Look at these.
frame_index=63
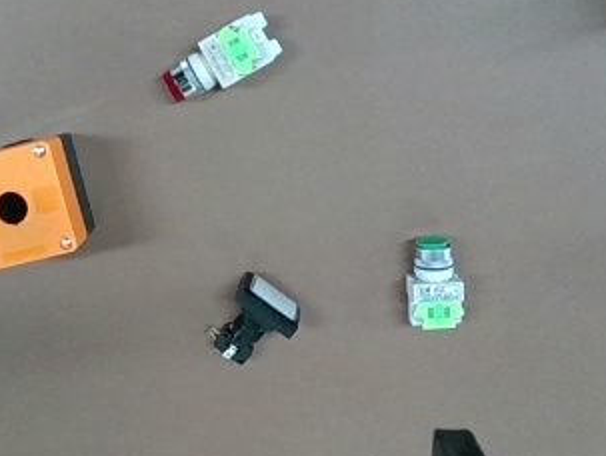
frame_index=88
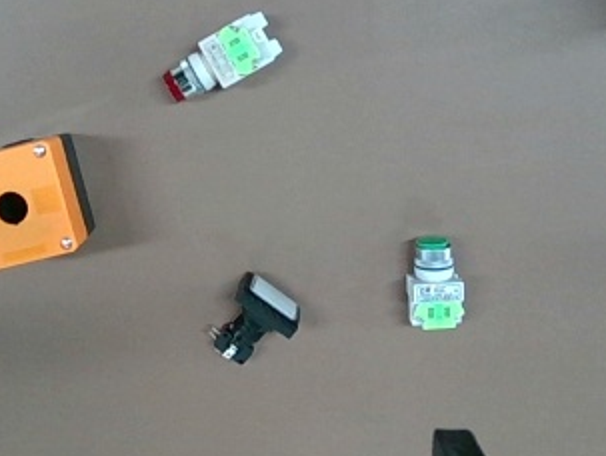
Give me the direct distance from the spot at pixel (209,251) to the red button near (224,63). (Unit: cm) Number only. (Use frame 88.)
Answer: 14.3
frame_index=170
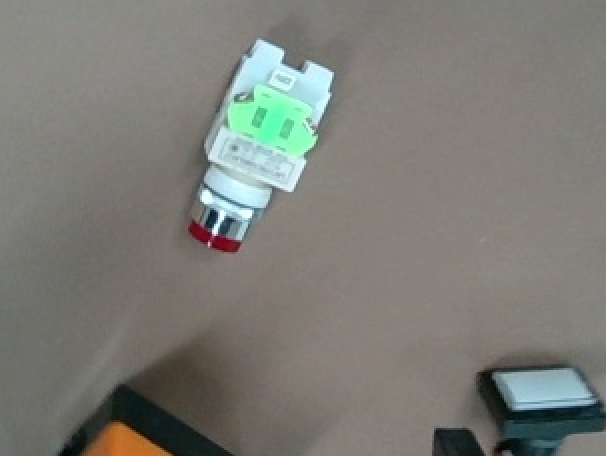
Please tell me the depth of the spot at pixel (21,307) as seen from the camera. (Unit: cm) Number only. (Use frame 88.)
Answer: 58.3
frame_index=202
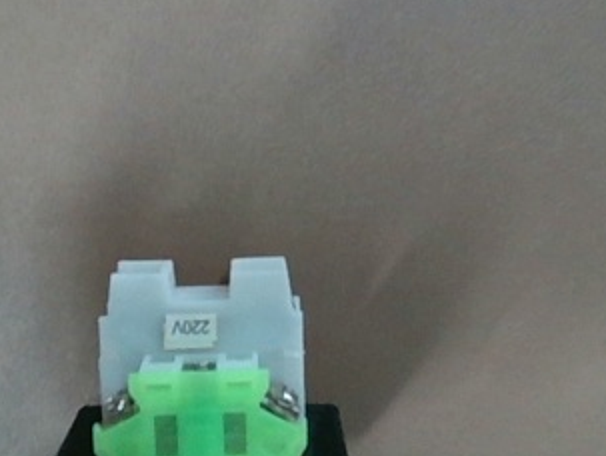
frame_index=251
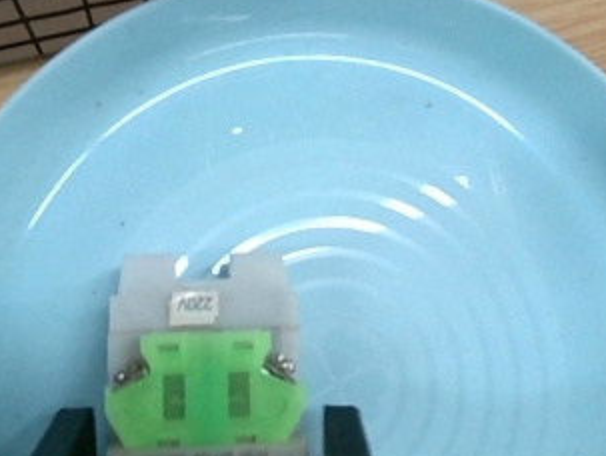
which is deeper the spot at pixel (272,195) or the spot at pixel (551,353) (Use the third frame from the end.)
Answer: spot at pixel (551,353)
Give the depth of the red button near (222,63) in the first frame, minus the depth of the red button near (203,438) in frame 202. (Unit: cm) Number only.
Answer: 38.6
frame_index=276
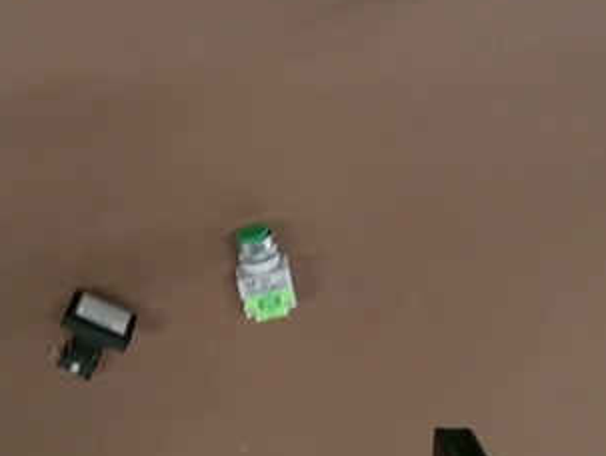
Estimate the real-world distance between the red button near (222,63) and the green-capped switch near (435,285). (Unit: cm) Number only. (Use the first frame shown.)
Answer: 22.0
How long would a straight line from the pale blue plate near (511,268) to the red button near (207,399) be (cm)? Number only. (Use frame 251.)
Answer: 8.4
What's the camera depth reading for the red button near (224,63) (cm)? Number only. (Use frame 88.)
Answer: 52.7
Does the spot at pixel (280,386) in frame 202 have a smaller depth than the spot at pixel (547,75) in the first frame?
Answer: yes
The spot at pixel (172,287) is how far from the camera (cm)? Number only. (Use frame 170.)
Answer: 33.9
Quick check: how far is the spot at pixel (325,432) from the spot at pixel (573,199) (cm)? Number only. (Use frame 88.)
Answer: 26.0
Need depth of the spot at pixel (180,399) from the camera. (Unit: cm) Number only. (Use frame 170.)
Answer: 35.8
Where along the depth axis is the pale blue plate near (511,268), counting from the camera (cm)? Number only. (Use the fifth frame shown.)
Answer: 18.9
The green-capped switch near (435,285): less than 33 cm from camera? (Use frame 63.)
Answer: no
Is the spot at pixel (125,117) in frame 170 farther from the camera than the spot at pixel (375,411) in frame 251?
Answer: yes
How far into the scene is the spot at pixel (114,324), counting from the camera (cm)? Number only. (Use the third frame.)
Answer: 34.0
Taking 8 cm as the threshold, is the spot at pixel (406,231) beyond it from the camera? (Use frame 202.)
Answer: yes
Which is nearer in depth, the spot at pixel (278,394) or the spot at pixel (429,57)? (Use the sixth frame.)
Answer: spot at pixel (429,57)
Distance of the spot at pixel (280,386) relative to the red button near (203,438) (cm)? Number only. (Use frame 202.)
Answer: 1.7
